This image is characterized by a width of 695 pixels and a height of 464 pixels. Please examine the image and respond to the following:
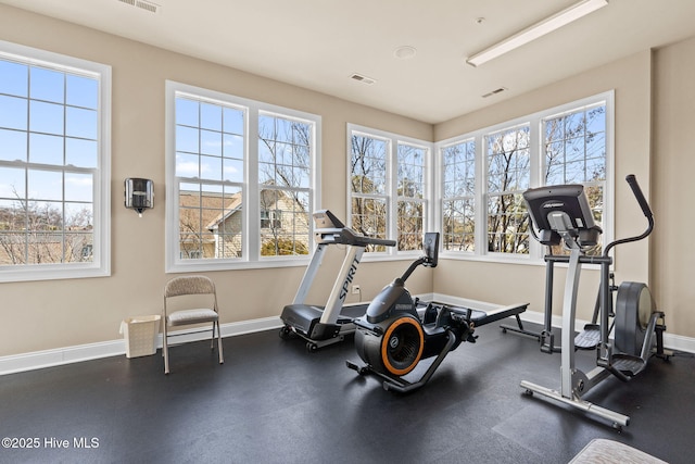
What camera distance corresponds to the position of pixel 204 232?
409cm

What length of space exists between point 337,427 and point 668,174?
4299 millimetres

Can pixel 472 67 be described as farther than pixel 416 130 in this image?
No

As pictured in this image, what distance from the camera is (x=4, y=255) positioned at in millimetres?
3109

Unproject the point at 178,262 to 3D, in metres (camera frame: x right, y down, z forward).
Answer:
(-1.90, 0.34, 3.86)

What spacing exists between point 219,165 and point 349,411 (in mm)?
3145

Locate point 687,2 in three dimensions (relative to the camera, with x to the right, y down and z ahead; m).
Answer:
(2.98, -2.00, 3.00)

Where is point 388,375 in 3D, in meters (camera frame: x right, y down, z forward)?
(0.33, 1.15, 2.76)

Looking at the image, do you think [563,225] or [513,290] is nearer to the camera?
[563,225]

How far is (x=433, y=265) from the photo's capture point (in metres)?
3.43

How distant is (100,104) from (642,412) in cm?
530

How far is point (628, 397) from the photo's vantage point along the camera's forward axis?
2.57 metres

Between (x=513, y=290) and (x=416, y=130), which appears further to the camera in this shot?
(x=416, y=130)

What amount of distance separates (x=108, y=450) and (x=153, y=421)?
1.02 feet

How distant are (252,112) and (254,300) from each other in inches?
93.6

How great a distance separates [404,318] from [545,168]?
3389mm

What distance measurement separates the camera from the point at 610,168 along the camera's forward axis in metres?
4.05

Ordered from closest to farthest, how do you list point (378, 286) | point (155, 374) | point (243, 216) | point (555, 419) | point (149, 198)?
point (555, 419) < point (155, 374) < point (149, 198) < point (243, 216) < point (378, 286)

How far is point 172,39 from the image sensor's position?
3598 millimetres

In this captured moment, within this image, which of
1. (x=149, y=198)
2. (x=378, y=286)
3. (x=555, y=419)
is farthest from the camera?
(x=378, y=286)

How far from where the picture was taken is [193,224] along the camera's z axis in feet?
13.2

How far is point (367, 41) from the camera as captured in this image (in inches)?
143

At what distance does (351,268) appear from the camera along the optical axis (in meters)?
3.74
